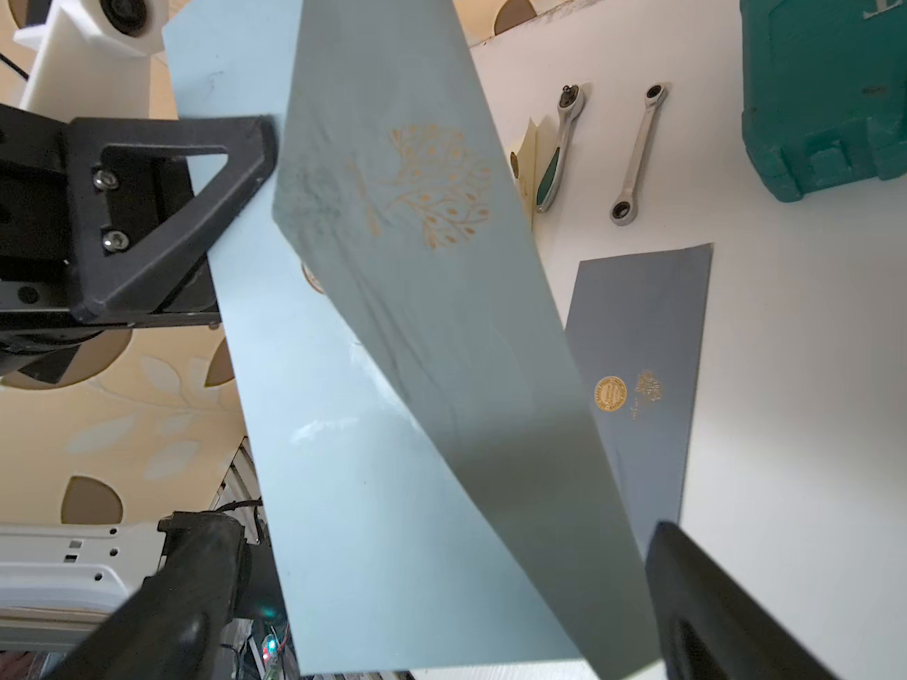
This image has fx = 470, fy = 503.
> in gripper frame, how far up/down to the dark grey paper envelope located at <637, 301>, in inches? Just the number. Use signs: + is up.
-3.2
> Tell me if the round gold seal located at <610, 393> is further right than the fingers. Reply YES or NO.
YES
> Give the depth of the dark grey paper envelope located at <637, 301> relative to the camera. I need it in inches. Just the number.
14.2
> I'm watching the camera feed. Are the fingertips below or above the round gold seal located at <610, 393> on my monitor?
below
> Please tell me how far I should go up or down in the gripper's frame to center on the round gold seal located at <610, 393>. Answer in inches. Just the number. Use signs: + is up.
-5.2
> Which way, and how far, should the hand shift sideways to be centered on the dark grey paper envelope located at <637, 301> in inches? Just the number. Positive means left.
-6.1
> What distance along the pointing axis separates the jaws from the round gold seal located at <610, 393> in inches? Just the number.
8.5
